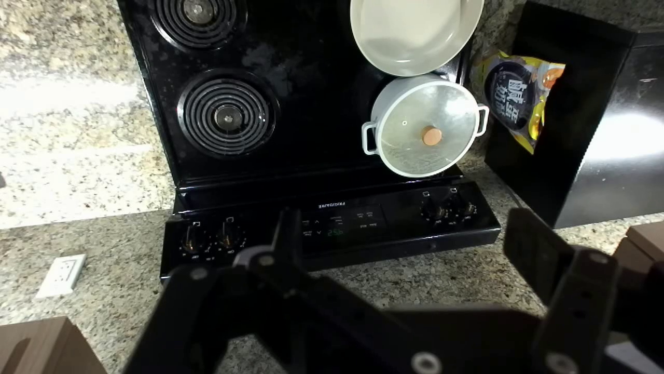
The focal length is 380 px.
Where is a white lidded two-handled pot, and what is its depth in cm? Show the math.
Pixel: (410, 148)
Opposite edges: (394, 171), (452, 81)
Apparent size = √((452 - 394)² + (171 - 81)²) = 107 px
True size ≈ 22.9 cm
Distance = focal length × true size / apparent size = 380 × 22.9 / 107 = 81.3 cm
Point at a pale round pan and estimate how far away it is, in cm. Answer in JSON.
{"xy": [410, 30], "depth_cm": 81.8}
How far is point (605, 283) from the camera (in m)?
0.10
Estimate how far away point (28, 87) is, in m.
0.80
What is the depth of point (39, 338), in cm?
41.5
